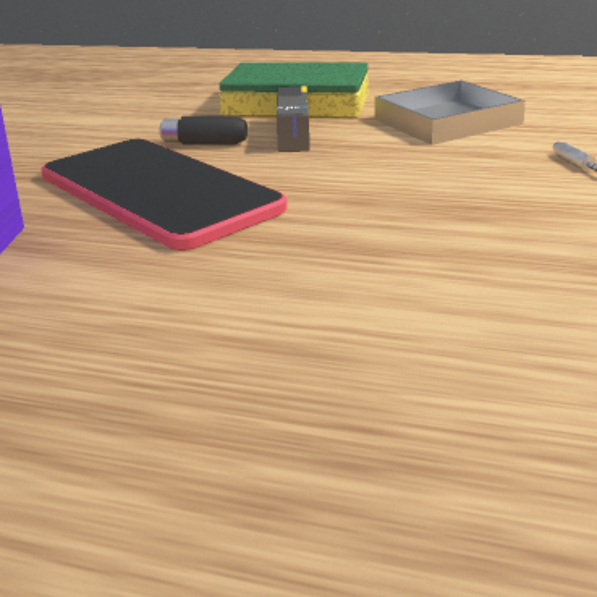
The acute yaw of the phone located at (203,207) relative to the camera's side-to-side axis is 48°.
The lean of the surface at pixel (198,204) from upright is 90°.
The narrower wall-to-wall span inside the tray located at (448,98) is 6.0 cm.
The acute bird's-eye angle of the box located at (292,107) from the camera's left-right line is 89°.
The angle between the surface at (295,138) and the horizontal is 90°.
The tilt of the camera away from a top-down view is 60°.
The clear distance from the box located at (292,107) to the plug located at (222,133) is 1.9 cm.
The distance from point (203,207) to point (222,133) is 11.2 cm.
